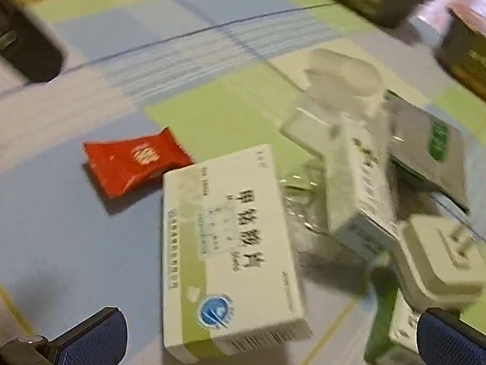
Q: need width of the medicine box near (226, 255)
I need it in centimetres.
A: Roughly 7 centimetres.
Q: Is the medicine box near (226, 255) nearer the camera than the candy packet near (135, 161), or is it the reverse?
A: The medicine box.
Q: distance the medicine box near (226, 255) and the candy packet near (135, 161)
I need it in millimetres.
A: Roughly 99 millimetres.
